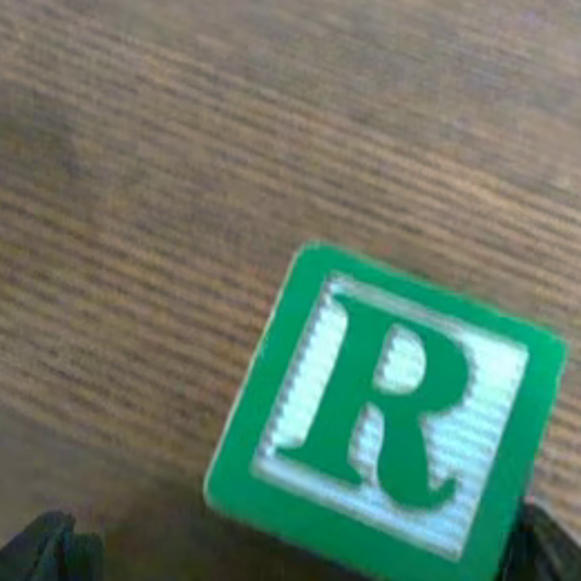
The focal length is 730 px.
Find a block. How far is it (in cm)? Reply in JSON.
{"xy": [385, 432], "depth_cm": 7.9}
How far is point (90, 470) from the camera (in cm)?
10.4
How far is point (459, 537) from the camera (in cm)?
7.7
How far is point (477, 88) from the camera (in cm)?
11.3
